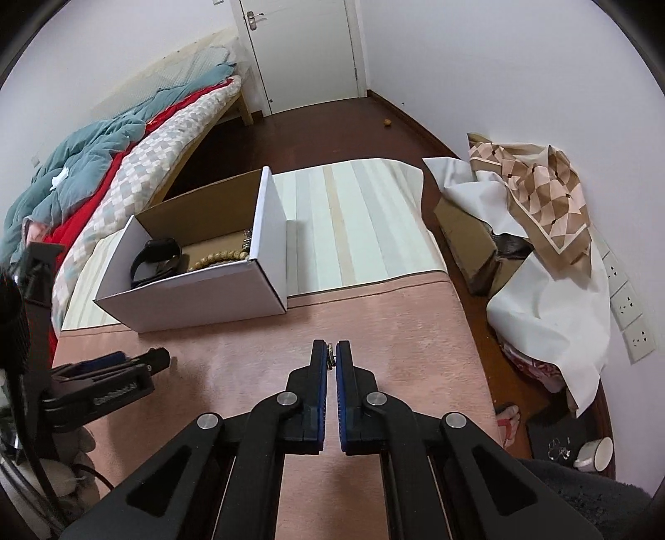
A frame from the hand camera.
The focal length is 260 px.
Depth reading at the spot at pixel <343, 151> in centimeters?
123.4 cm.
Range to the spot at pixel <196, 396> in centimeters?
17.6 cm.
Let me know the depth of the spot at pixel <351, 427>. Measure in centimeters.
7.0 cm.
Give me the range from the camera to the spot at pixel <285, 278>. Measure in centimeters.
22.7 cm.
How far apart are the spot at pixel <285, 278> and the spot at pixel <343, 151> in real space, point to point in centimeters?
122.4 cm.
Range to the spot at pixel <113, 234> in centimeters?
35.7 cm.
